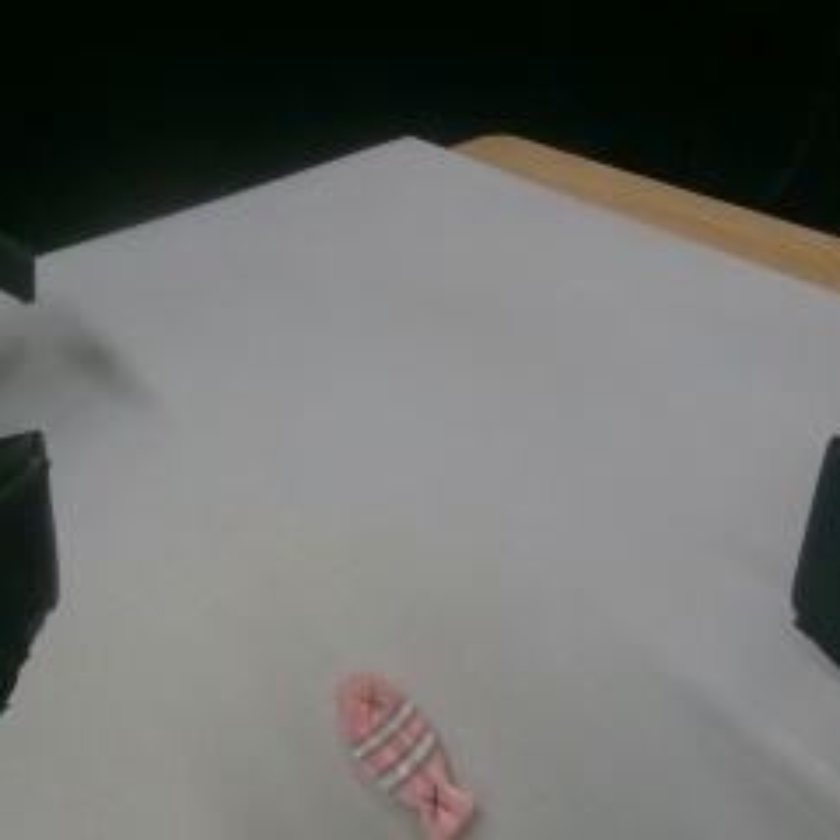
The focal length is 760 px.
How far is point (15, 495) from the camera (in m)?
0.076
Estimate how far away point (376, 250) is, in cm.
48.4
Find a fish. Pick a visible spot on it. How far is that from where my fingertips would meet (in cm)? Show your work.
Where the fingertips would meet: pixel (405, 463), depth: about 11.2 cm
Fish: pixel (404, 750), depth: about 22.0 cm
Ahead = object depth - fingertip depth = 22.0 - 11.2 = 10.8 cm
Right of the fingertips: about 0.8 cm
Down from the fingertips: about 9.0 cm
Total distance = sqrt(ahead^2 + right^2 + down^2) = sqrt(10.8^2 + 0.8^2 + 9.0^2) = 14.1 cm
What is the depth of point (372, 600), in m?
0.265
